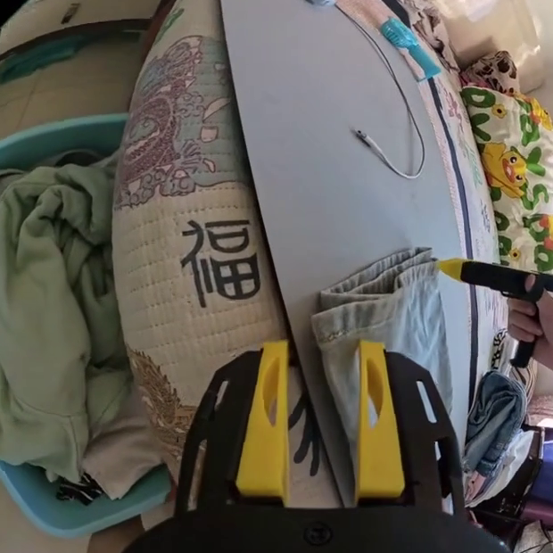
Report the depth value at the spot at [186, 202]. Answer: Roughly 17.6 cm.
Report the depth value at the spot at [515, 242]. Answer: Roughly 78.6 cm.
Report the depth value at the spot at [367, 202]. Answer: Roughly 25.2 cm.
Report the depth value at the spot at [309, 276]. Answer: Roughly 19.5 cm.
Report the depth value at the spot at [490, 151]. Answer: Roughly 73.4 cm.
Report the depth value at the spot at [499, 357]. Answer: Roughly 62.1 cm.
